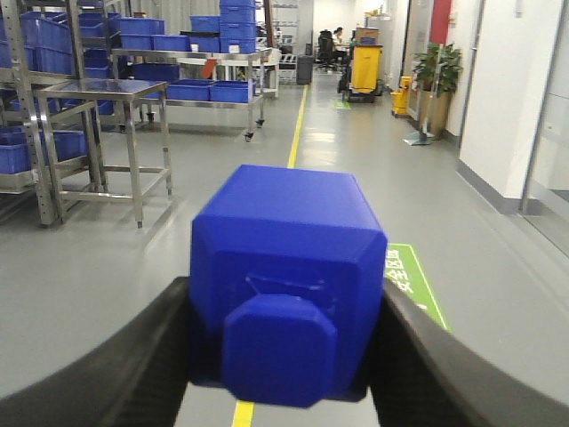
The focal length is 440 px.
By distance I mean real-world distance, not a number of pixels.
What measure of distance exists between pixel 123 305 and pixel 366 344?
1948mm

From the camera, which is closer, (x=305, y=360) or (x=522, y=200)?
(x=305, y=360)

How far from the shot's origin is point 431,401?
0.250 feet

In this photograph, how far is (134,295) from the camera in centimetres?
193.9

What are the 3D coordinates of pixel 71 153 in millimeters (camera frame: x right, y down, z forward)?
(-1433, -313, 2973)

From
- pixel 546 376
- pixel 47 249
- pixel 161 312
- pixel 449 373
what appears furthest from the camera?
pixel 47 249

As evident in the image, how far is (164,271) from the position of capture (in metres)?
2.14

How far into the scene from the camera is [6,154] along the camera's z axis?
7.507ft

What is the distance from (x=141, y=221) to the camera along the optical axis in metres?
2.59

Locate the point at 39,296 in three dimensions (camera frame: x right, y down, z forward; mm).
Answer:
(-1060, 416, 1917)

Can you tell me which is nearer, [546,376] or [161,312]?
[161,312]

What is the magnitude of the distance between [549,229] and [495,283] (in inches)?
30.20

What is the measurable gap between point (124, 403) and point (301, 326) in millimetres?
37

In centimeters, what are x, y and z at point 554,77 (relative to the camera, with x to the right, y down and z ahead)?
(159.4, -72.8, 265.1)

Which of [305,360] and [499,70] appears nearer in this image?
[305,360]

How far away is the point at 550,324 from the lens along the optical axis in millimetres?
1853

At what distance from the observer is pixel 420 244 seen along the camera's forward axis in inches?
98.58

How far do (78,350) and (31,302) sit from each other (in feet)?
1.43

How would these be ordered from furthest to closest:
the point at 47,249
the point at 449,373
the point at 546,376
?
the point at 47,249, the point at 546,376, the point at 449,373

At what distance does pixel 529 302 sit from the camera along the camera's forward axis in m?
2.00

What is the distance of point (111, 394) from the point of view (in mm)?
69

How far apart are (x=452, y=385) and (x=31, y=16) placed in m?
2.93

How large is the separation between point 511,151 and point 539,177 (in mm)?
233
